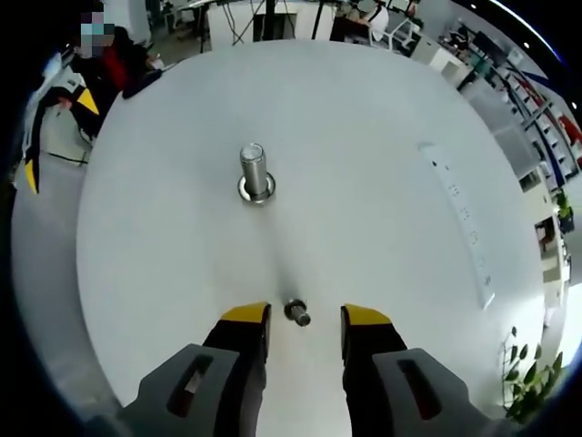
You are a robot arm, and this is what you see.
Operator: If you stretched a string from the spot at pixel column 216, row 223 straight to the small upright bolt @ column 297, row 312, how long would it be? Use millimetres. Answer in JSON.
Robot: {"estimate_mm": 112}
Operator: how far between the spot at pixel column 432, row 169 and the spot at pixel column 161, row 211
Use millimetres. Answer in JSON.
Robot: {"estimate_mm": 369}
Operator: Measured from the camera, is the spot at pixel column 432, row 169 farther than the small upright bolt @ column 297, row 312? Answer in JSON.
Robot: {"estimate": true}
